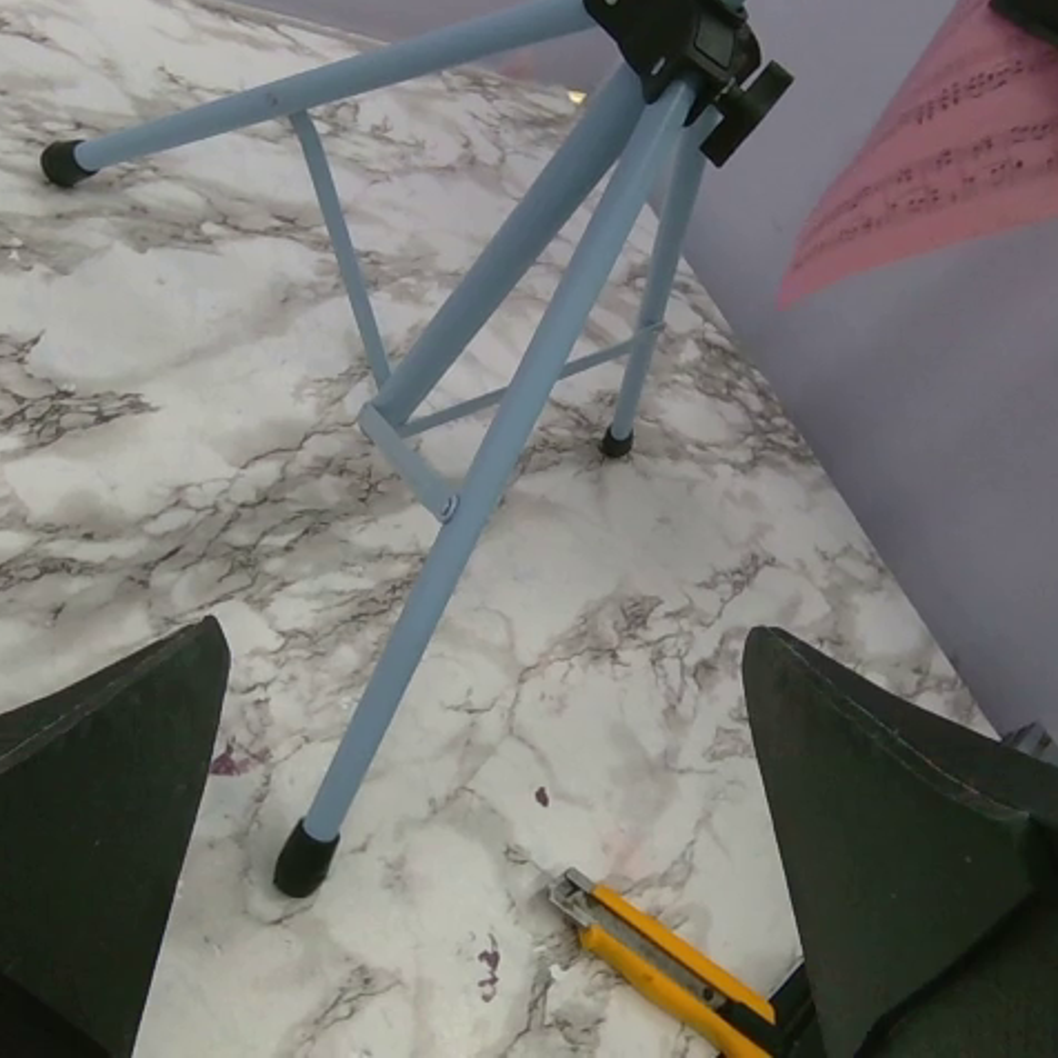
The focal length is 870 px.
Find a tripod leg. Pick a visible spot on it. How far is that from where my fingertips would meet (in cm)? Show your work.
Where the fingertips would meet: pixel (483, 646), depth: about 14.9 cm
Tripod leg: pixel (301, 870), depth: about 31.5 cm
Forward = object depth - fingertip depth = 31.5 - 14.9 = 16.6 cm
Right of the fingertips: about -7.4 cm
Down from the fingertips: about 10.3 cm
Straight-line distance = sqrt(forward^2 + right^2 + down^2) = sqrt(16.6^2 + (-7.4)^2 + 10.3^2) = 20.9 cm
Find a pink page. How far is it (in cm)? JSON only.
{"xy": [1001, 134], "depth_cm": 45.4}
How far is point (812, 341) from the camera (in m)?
0.794
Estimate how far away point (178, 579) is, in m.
0.366
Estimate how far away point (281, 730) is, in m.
0.358
